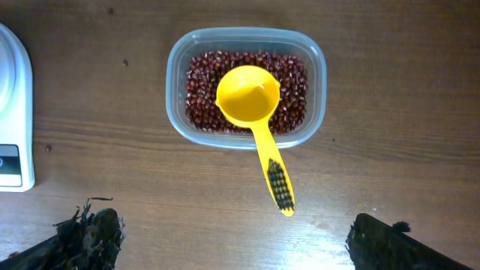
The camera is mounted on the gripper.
you're the gripper. is the bowl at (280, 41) less than 33 centimetres from your fingertips? yes
you're the gripper. is the yellow scoop less than 30 centimetres from your fingertips? yes
you're the gripper. is the scale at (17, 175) less than 20 centimetres from your fingertips? no
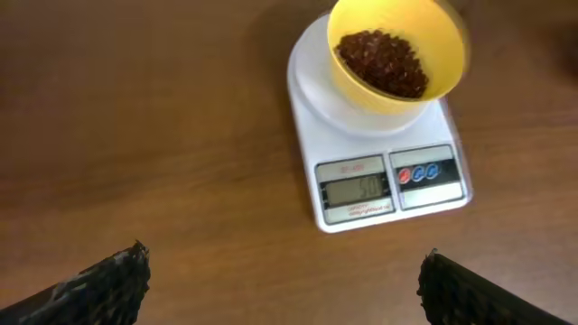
you're the gripper. is the scale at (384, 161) less than 40 centimetres from your fingertips? yes
you're the gripper. is the yellow scoop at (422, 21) less than 60 centimetres from your fingertips? yes
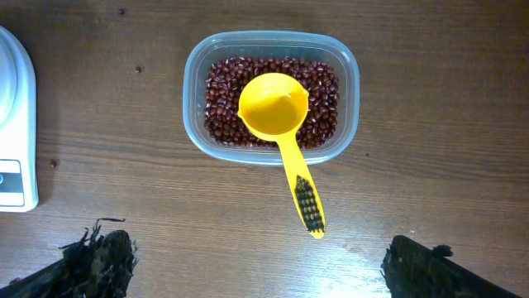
you're the gripper. is the yellow scoop less than 44 centimetres from your fingertips? yes
you're the gripper. is the bowl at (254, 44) less than 10 centimetres from your fingertips? no
